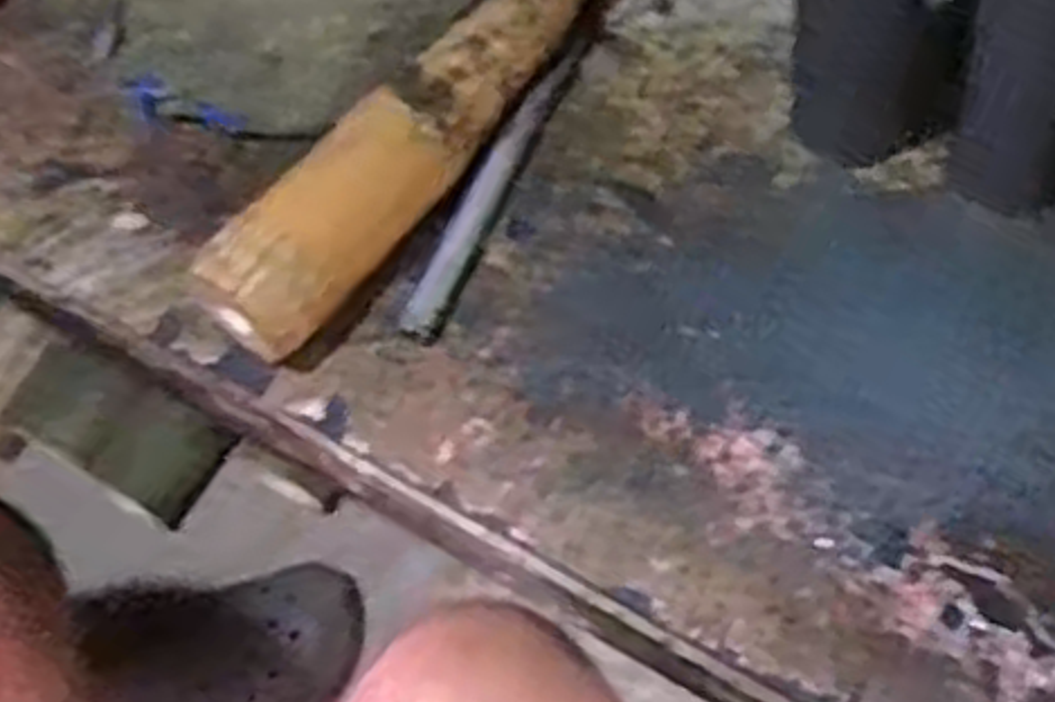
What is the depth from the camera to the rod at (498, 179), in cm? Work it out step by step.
Edge pixels: (563, 57), (416, 342)
Actual size across the line of sight: about 13.3 cm
Size in pixels = sqrt((563 - 416)^2 + (342 - 57)^2) = 321 px
Focal length: about 1420 px
Depth = focal length * actual size / size in pixels = 1420 * 13.3 / 321 = 58.8 cm
